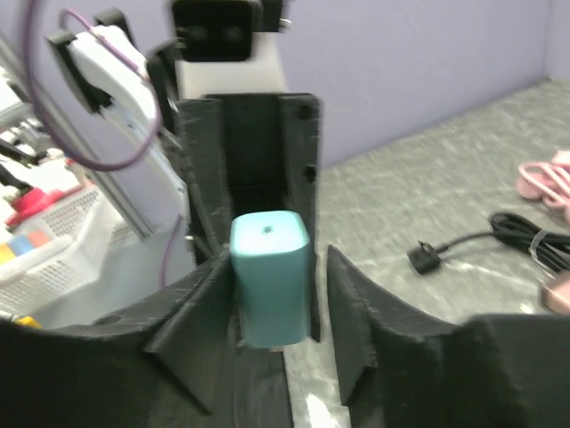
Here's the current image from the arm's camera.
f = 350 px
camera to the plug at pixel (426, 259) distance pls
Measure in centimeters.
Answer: Its depth is about 46.4 cm.
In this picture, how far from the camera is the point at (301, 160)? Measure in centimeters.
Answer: I'd estimate 18.1 cm.
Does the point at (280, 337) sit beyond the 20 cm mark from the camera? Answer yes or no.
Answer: no
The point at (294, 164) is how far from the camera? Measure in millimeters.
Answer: It's roughly 180 mm from the lens.
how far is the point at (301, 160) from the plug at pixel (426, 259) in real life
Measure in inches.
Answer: About 13.5 in.
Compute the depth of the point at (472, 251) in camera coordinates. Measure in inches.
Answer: Its depth is about 18.6 in.
